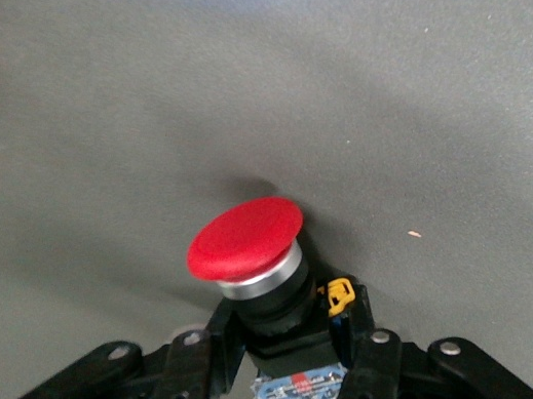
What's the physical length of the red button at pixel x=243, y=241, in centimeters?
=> 3.8
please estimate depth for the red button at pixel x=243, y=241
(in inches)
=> 4.6
